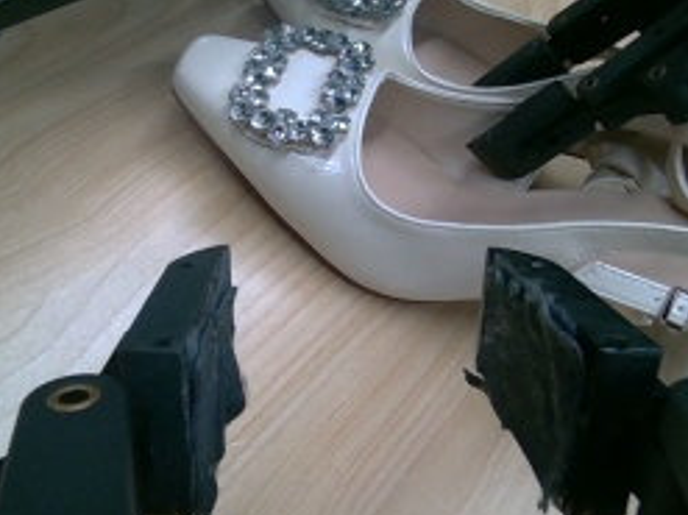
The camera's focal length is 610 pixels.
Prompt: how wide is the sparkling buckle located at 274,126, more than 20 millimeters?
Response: yes

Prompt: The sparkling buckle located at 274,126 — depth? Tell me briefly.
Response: Maybe 202 millimeters.

